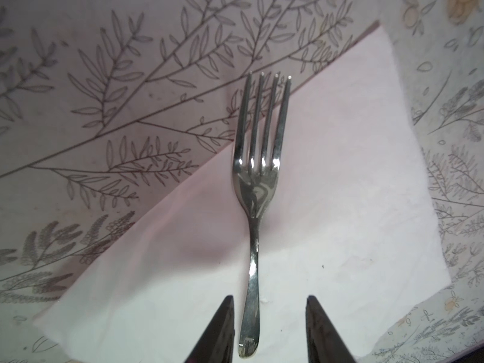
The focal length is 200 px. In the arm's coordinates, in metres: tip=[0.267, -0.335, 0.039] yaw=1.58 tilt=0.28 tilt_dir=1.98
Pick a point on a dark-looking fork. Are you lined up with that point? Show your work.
Dark-looking fork: pixel (256, 175)
Going straight down, the gripper lands at: (258, 269)
Offset right in the picture ≈ 0.000 m
Offset up in the picture ≈ 0.053 m
Picture right, in the arm's axes = (cos(yaw), sin(yaw)) = (cos(1.58), sin(1.58)) = (-0.009, 1.000)
Picture up, in the arm's axes = (-sin(yaw), cos(yaw)) = (-1.000, -0.009)
Move = offset right × picture right + offset up × picture up = 0.000 × (-0.009, 1.000) + 0.053 × (-1.000, -0.009) = (-0.053, 0.000) m
New position = tip + move = (0.267, -0.335) + (-0.053, 0.000) = (0.214, -0.335) m
Distance to move = √((-0.053)² + 0.000²) = 0.053 m
Lined up (within 0.02 m)? 0.053 ≥ 0.02, so no
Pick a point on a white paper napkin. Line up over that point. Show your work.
White paper napkin: pixel (351, 220)
Going straight down, the gripper lands at: (258, 269)
Offset right in the picture ≈ 0.058 m
Offset up in the picture ≈ 0.022 m
Picture right, in the arm's axes = (cos(yaw), sin(yaw)) = (cos(1.58), sin(1.58)) = (-0.009, 1.000)
Picture up, in the arm's axes = (-sin(yaw), cos(yaw)) = (-1.000, -0.009)
Move = offset right × picture right + offset up × picture up = 0.058 × (-0.009, 1.000) + 0.022 × (-1.000, -0.009) = (-0.023, 0.058) m
New position = tip + move = (0.267, -0.335) + (-0.023, 0.058) = (0.244, -0.277) m
Distance to move = √((-0.023)² + 0.058²) = 0.062 m
Lined up already (within 0.02 m)? 0.062 ≥ 0.02, so no
